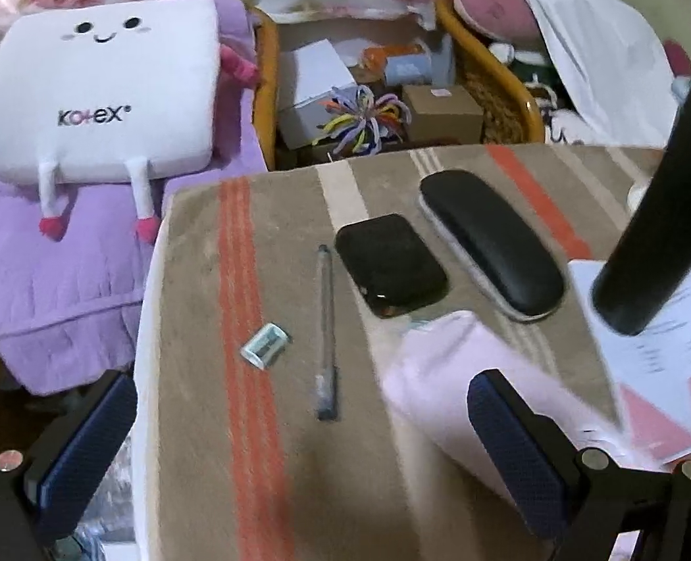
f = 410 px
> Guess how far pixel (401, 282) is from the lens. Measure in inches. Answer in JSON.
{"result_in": 11.0}
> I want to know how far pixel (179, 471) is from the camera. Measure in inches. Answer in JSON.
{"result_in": 8.1}
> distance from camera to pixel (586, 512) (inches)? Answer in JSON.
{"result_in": 2.2}
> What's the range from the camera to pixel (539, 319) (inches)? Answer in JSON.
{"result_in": 11.3}
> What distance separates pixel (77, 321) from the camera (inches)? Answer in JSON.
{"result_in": 18.5}
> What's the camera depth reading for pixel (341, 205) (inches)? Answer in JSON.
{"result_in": 14.1}
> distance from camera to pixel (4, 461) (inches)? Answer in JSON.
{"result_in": 2.2}
